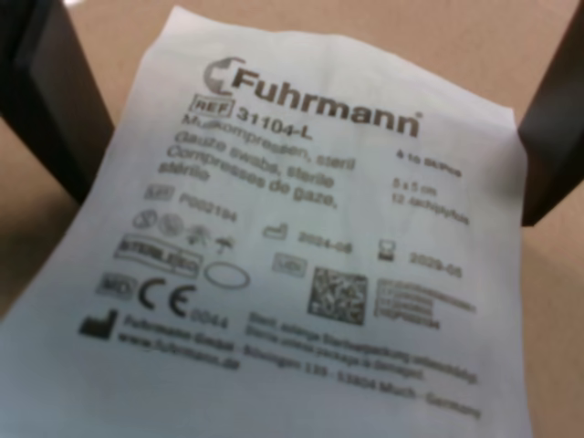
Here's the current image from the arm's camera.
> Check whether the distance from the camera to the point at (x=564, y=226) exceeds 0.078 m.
yep
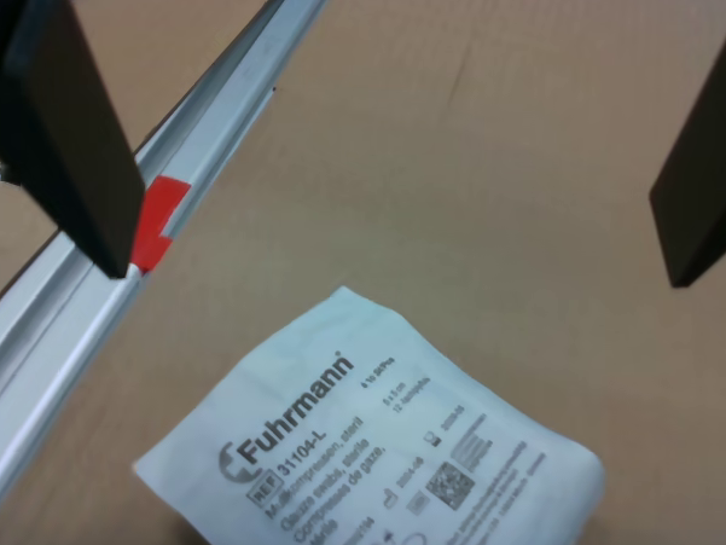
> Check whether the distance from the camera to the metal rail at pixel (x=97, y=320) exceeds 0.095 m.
yep
